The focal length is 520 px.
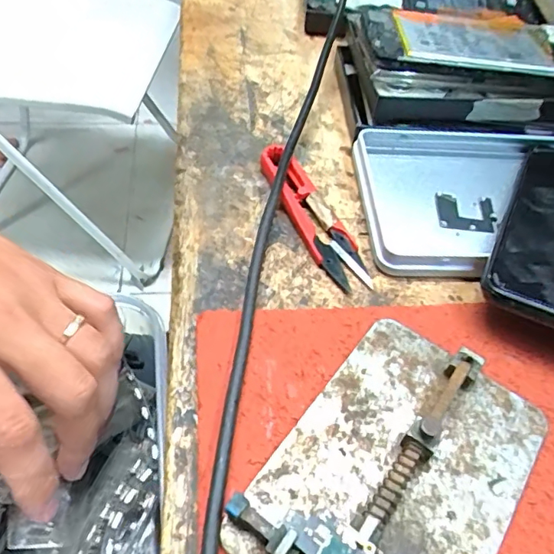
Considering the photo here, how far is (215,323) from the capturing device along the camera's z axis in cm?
22.9

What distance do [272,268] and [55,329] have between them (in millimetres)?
105

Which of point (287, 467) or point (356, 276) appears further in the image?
point (356, 276)

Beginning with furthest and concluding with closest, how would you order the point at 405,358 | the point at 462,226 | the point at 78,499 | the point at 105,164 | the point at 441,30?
the point at 105,164, the point at 441,30, the point at 462,226, the point at 78,499, the point at 405,358

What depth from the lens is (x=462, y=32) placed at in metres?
0.315

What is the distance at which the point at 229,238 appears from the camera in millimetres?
269

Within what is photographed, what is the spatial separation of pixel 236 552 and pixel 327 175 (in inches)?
8.15

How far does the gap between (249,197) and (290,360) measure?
0.348ft

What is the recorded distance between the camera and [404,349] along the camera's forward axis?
225 millimetres

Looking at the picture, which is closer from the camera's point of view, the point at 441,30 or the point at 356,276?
the point at 356,276

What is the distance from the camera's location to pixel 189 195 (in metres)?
0.286

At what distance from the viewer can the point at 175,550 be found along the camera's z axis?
0.179 metres

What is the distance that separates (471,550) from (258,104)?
0.911 ft

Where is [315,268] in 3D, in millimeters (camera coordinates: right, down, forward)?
(19, -4, 259)

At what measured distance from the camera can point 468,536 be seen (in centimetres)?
17.9

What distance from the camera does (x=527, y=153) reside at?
0.318 meters

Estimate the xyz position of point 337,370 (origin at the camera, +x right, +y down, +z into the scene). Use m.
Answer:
(0.025, 0.039, 0.218)

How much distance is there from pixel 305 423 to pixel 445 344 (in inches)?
3.01

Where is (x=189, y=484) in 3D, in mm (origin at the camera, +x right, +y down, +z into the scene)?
(-33, 77, 193)

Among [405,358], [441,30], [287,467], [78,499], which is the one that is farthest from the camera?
[441,30]

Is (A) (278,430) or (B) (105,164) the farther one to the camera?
(B) (105,164)

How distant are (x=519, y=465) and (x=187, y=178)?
0.215 metres

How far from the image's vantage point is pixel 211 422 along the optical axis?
201 millimetres
